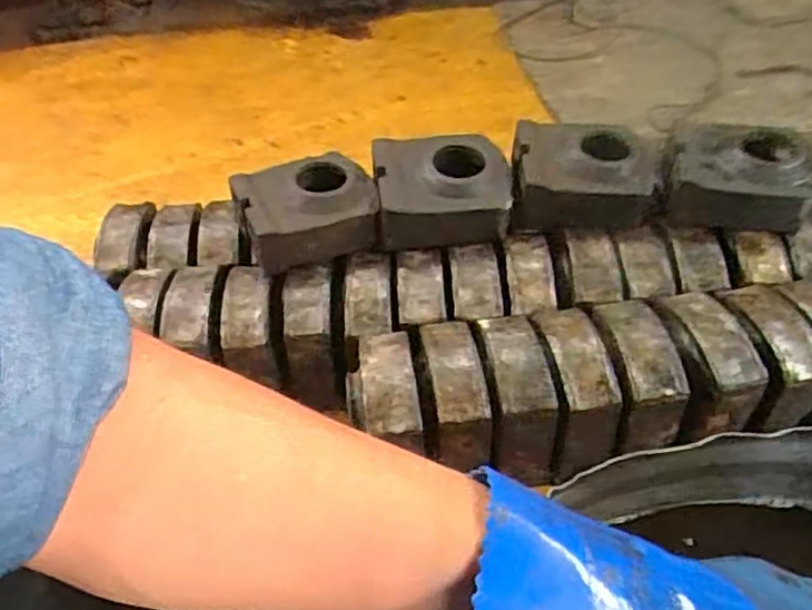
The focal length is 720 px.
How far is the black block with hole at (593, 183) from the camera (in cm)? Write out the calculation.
Edges: (513, 179), (659, 179)
Actual span ≈ 20.4 cm
Span in pixels = 659 - 513 = 146 px
Distance = focal length · actual span / span in pixels = 720 · 20.4 / 146 = 100.6 cm
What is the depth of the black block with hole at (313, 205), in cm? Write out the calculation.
Edges: (242, 227), (377, 194)
Actual span ≈ 19.9 cm
Span in pixels = √((377 - 242)² + (227 - 194)²) = 139 px
Distance = focal length · actual span / span in pixels = 720 · 19.9 / 139 = 103.1 cm
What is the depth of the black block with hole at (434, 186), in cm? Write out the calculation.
Edges: (377, 192), (511, 192)
Actual span ≈ 19.0 cm
Span in pixels = 511 - 377 = 134 px
Distance = focal length · actual span / span in pixels = 720 · 19.0 / 134 = 102.1 cm
